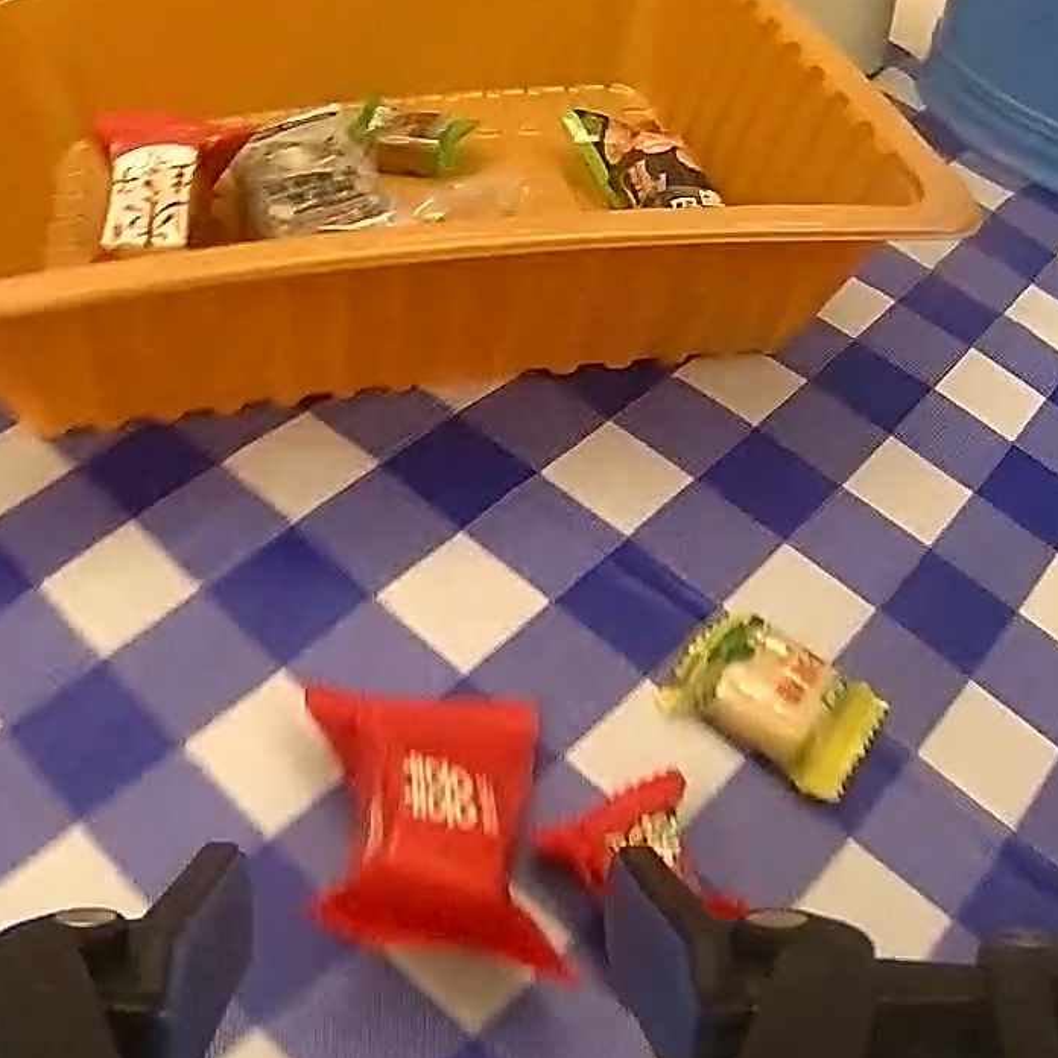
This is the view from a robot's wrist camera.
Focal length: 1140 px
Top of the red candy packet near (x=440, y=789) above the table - 3.0 centimeters
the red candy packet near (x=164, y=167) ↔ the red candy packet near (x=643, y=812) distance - 21.6 centimeters
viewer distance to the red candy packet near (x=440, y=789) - 19.6 centimeters
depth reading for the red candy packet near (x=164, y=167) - 29.7 centimeters
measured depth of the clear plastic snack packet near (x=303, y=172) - 31.8 centimeters
